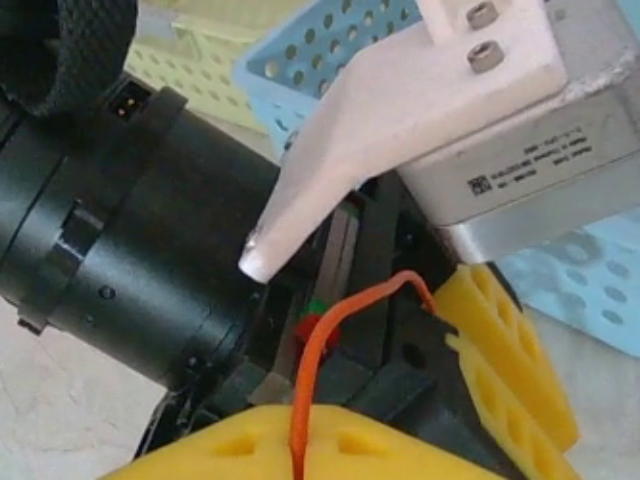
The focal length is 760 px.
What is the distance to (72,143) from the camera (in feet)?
0.463

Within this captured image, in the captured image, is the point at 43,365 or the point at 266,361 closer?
the point at 266,361

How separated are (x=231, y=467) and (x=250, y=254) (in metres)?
0.063

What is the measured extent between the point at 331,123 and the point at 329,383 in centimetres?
4.6

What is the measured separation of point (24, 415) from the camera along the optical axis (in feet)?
1.116

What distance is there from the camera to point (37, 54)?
128 mm

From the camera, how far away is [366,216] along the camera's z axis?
0.531 ft

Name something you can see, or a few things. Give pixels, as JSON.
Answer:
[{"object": "orange-red cable", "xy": [323, 335]}]

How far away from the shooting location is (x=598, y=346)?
1.023 feet

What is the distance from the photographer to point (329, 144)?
13.0cm

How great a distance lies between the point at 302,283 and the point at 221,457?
0.224 ft

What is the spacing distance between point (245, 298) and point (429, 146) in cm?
4.8

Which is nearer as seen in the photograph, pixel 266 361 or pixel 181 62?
pixel 266 361

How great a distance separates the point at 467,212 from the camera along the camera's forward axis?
13.3 cm

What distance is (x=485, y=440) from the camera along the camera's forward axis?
146 mm

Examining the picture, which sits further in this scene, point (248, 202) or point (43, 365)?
point (43, 365)

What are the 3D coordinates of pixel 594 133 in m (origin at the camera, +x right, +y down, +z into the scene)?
(0.043, -0.017, 0.118)

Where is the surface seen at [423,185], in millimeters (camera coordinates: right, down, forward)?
(18, -10, 131)
